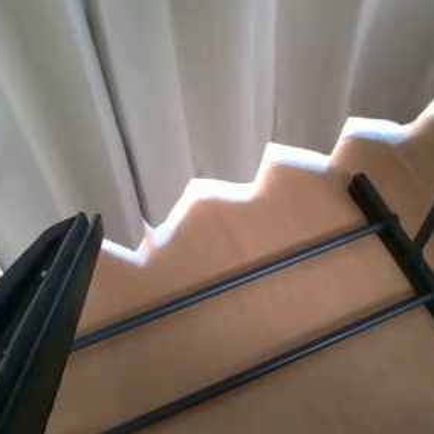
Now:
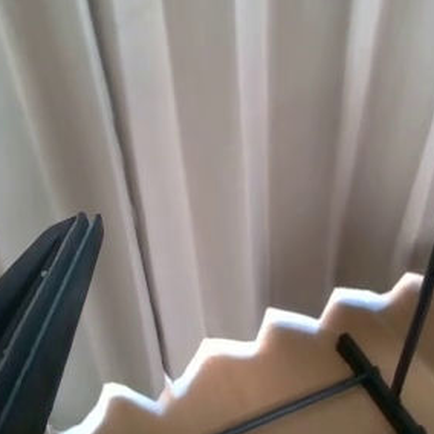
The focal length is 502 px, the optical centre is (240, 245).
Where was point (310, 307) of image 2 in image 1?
[319, 145]
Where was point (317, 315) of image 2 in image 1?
[327, 151]
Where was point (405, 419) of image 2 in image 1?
[427, 275]
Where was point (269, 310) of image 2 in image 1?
[270, 146]
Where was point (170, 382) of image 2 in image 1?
[151, 229]
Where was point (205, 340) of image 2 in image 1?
[192, 180]
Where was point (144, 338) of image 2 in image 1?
[111, 173]
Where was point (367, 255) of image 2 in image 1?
[396, 76]
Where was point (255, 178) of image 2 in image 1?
out of view
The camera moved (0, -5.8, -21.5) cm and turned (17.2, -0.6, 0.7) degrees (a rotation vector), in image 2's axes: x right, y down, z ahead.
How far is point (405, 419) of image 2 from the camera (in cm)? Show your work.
Match in image 1: (427, 275)
Lens distortion: small
With the camera's turn undone = (427, 275) rotated by (-17.2, 0.6, -0.7) degrees = (447, 432)
Parallax in x = 447 - 405 = 42 px
Pixels from centre = 447 - 240 = 207 px
Depth = (focal length · move right - pixels from centre · move ahead) / parallax = (502 · 0 - 207 · (-21.5)) / 42 = (0 - (-4450.5)) / 42 = 4450.5 / 42 = 106.0 cm
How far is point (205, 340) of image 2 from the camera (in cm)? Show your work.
Match in image 1: (192, 180)
Lens distortion: small
With the camera's turn undone = (192, 180) rotated by (-17.2, 0.6, -0.7) degrees = (197, 332)
Parallax in x = 197 - 205 = -8 px, too small to triangulate
Depth ≈ 119.9 cm
